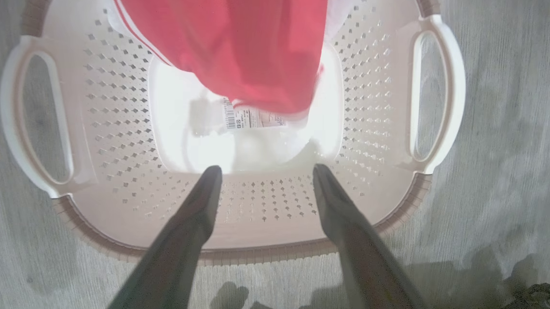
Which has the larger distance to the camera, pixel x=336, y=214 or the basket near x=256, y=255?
The basket near x=256, y=255
